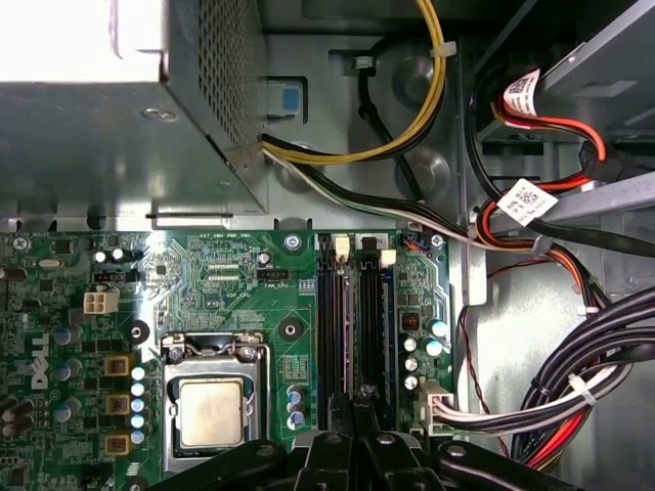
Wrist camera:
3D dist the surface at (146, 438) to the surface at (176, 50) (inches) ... 7.4
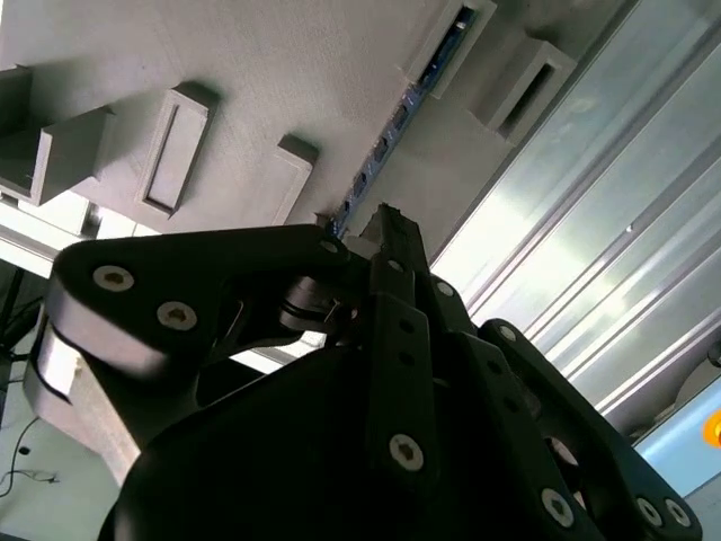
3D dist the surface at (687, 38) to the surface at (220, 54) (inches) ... 7.4
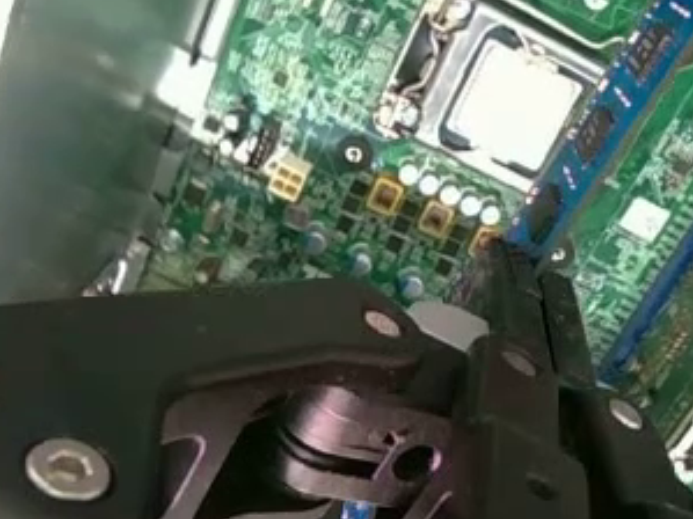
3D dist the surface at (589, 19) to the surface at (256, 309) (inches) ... 8.0
